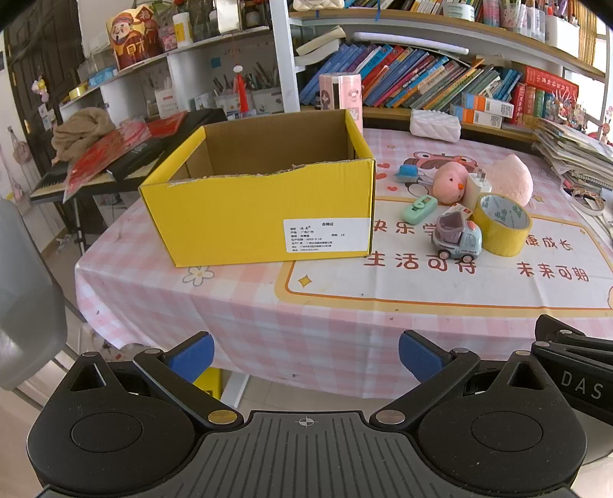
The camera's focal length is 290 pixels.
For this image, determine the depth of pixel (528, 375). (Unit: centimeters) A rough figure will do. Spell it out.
Seven centimetres.
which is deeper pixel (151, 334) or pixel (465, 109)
Pixel (465, 109).
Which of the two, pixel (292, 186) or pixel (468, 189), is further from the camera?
Pixel (468, 189).
